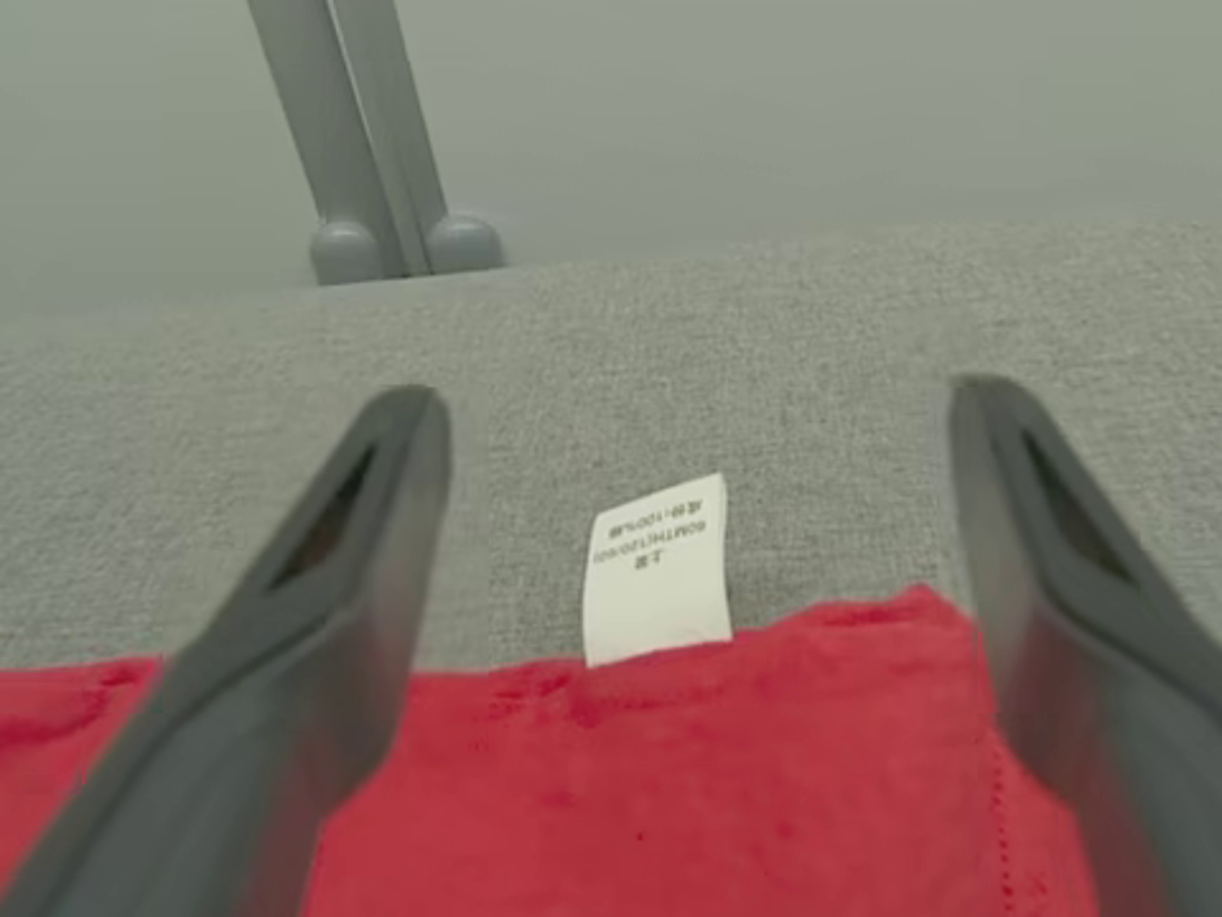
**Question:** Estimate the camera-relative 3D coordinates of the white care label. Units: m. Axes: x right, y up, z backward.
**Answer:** (0.001, -0.047, -0.216)

